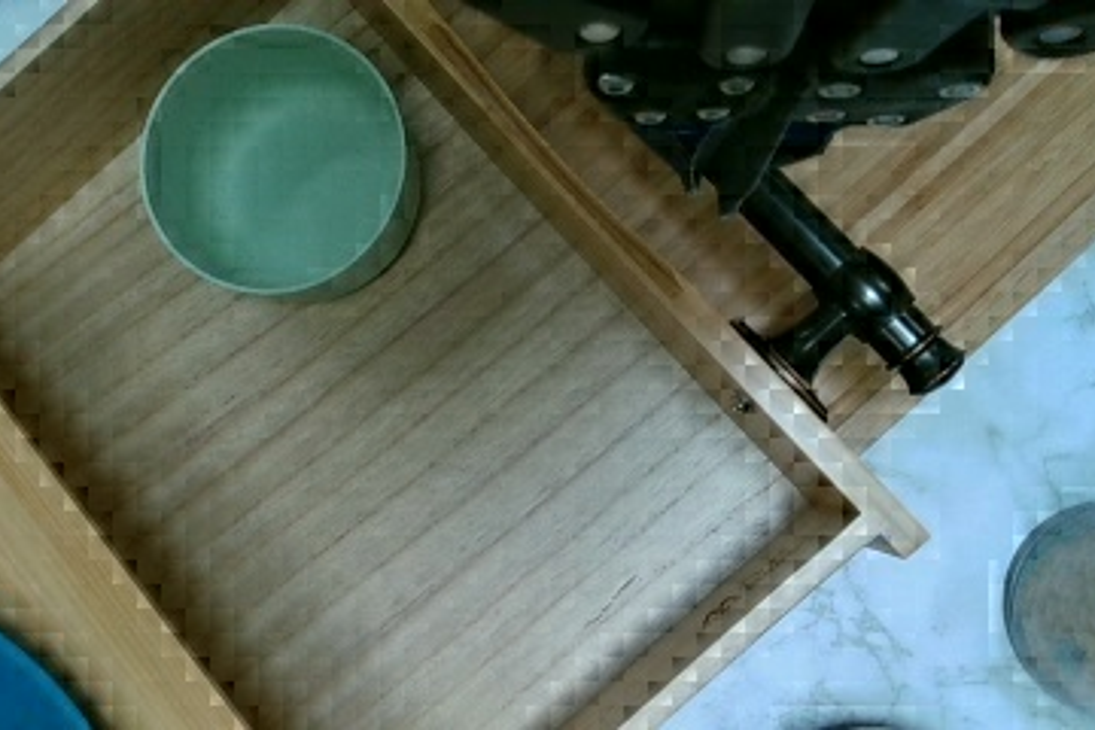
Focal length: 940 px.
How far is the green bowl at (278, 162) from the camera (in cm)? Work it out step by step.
True size: about 11.5 cm
Edges: (141, 162), (418, 162)
Size in pixels = 418 - 141 = 277 px
Depth = focal length * true size / size in pixels = 940 * 11.5 / 277 = 39.0 cm
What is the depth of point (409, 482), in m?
0.420
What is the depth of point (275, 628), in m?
0.416
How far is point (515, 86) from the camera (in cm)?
44.1
